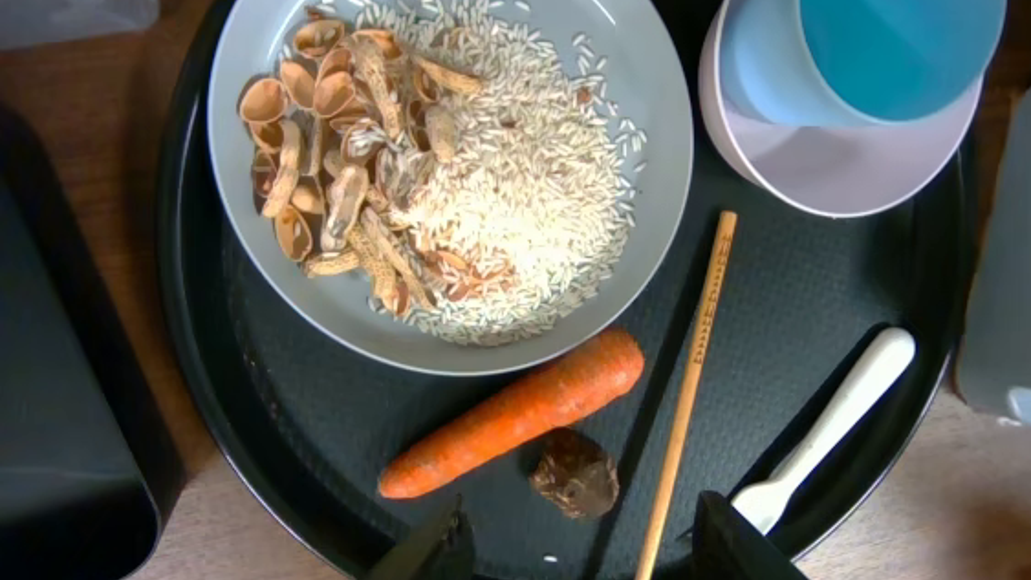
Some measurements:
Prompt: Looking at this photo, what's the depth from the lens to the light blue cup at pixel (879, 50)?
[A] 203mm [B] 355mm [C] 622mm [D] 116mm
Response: A

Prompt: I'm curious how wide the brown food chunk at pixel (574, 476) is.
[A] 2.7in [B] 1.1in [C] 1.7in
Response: C

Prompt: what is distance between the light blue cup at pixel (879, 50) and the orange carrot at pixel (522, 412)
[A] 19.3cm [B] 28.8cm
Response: A

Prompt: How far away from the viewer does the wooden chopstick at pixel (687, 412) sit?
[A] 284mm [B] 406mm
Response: A

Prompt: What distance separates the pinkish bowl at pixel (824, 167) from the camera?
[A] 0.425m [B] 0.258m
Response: B

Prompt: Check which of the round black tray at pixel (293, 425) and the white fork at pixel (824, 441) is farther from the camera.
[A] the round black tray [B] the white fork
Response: B

